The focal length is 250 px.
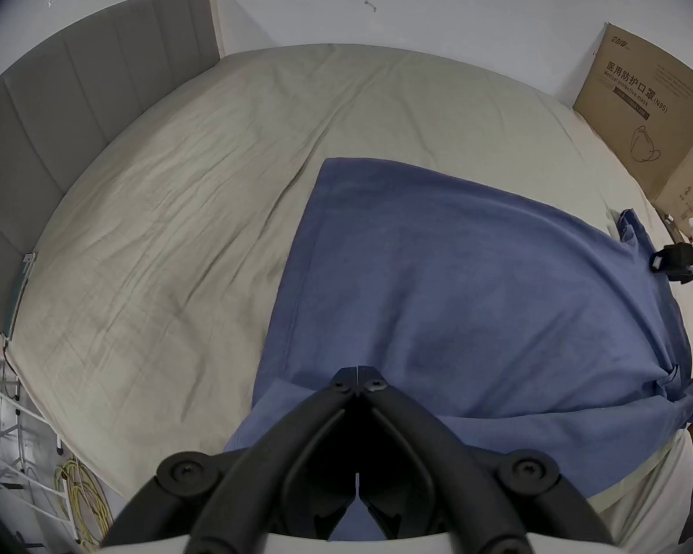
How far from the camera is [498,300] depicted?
18.8cm

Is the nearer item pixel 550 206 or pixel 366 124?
pixel 550 206

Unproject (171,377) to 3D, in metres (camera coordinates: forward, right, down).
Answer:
(0.154, -0.136, 0.079)

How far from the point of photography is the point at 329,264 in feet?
0.665

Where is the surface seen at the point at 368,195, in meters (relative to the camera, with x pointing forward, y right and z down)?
(0.240, 0.022, -0.081)

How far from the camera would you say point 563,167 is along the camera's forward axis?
0.305m

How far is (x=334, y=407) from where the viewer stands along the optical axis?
0.262 ft

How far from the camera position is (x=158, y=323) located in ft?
0.570

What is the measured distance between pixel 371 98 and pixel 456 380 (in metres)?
0.436

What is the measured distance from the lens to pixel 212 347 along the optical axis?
0.550ft

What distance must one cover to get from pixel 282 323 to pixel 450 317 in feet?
0.418

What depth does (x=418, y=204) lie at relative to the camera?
0.774 ft

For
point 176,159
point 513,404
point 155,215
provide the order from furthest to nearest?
point 176,159 > point 155,215 > point 513,404

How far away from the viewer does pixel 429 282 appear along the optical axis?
196 mm

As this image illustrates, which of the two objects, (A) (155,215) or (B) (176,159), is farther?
(B) (176,159)

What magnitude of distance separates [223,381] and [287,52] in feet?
2.996

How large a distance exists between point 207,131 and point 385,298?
1.240ft

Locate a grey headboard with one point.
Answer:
(47, 134)
